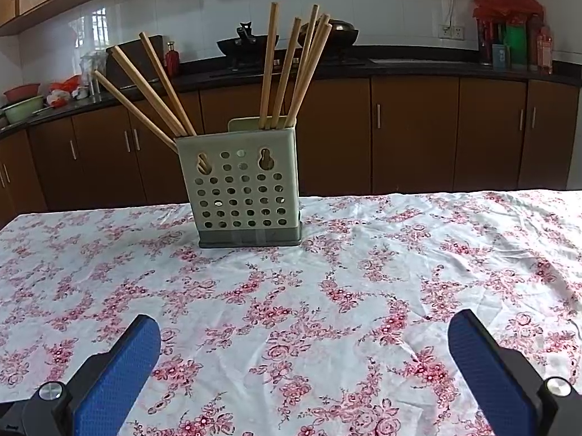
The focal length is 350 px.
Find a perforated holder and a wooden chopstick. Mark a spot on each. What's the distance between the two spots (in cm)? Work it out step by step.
Perforated holder: pixel (244, 202), depth ~ 39.7 cm
Wooden chopstick: pixel (282, 95), depth ~ 32.6 cm
Difference in the image plane ~ 11.3 cm
Depth difference = 39.7 - 32.6 = 7.1 cm
Straight-line distance = sqrt(difference in the image plane**2 + depth difference**2) = sqrt(11.3**2 + 7.1**2) = 13.3 cm
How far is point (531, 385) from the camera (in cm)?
6.5
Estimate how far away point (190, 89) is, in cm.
144.1
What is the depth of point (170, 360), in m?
0.261
